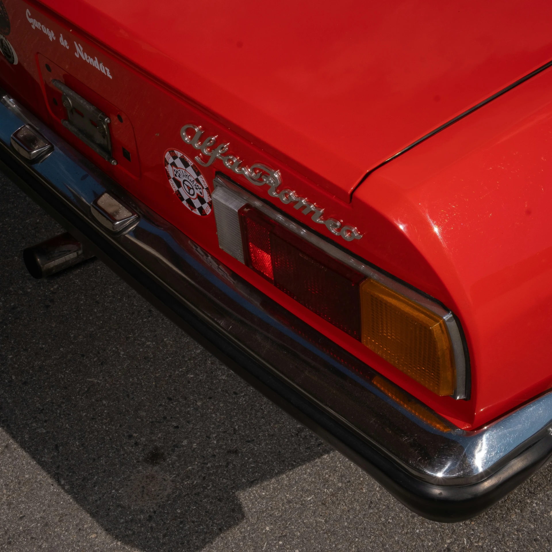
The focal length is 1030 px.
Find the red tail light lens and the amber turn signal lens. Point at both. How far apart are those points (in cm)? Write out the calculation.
Red tail light lens: pixel (302, 271), depth ≈ 102.4 cm
Amber turn signal lens: pixel (407, 337), depth ≈ 97.1 cm
Gap across the image ≈ 11.6 cm
Depth gap = 102.4 − 97.1 = 5.3 cm
Straight-line distance = √(gap across the image² + depth gap²) = √(11.6² + 5.3²) = 12.8 cm
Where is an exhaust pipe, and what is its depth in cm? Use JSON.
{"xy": [55, 255], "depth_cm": 157.3}
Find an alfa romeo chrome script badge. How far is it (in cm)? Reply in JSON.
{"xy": [261, 179], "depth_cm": 98.9}
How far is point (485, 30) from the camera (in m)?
1.03
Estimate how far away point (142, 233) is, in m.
1.20
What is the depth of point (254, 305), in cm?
111.9
